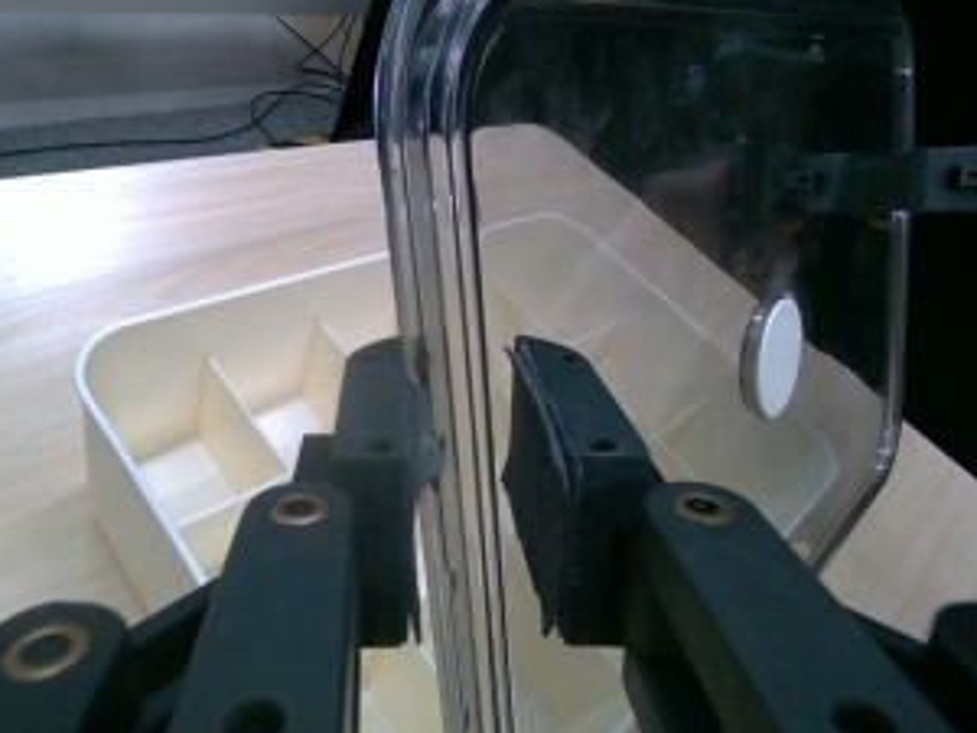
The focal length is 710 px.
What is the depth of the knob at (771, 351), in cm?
28.0
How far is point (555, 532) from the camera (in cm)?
8.1
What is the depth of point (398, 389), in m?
0.093
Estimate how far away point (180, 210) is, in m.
0.420
